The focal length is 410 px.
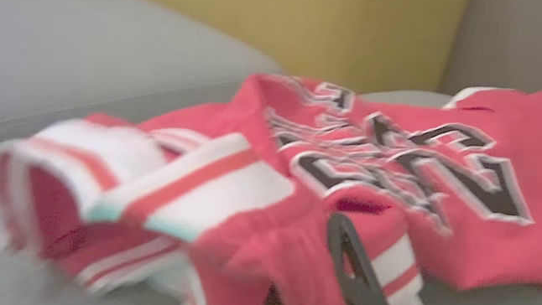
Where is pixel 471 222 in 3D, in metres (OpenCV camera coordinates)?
(0.093, 0.032, 0.180)

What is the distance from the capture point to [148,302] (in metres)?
0.18

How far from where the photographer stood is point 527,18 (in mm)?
680

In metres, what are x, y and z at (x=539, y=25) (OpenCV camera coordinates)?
(0.455, -0.219, 0.664)

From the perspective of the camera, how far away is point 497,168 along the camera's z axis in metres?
0.21

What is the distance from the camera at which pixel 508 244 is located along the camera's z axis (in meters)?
0.18

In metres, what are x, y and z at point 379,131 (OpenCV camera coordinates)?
(0.060, -0.012, 0.223)

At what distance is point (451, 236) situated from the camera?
0.17 meters

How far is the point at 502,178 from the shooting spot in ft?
0.68

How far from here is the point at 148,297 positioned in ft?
0.59

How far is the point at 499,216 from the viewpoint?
18.7 centimetres

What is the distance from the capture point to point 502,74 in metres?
0.73
